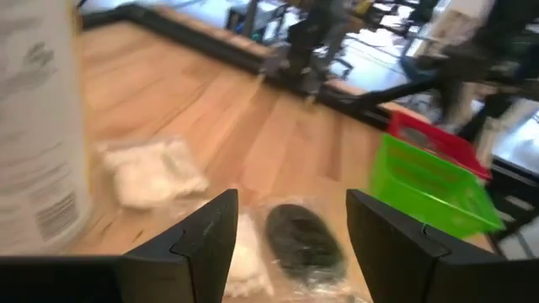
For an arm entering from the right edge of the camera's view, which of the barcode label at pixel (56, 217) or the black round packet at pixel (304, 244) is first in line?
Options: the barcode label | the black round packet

the black round packet

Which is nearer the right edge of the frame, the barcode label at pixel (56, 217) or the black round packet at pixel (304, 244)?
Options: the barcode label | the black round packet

the black round packet

